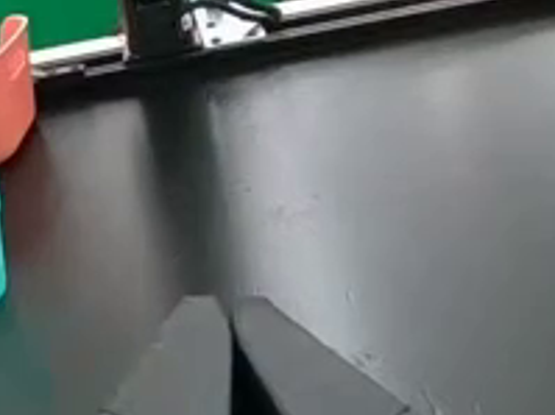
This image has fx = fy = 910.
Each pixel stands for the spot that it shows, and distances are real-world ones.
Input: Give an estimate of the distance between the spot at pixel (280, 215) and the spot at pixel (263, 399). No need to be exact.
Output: approximately 42 centimeters
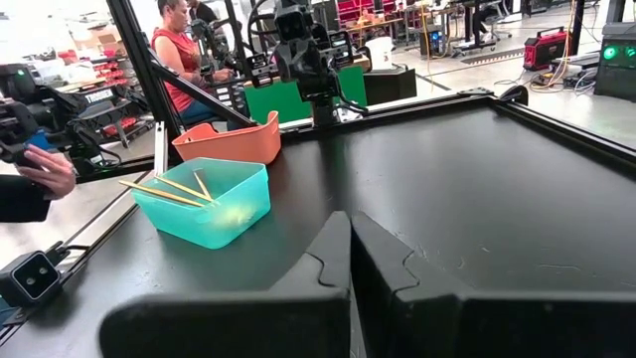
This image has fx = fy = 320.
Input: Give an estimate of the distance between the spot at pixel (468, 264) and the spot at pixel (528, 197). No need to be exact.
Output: approximately 14 centimeters
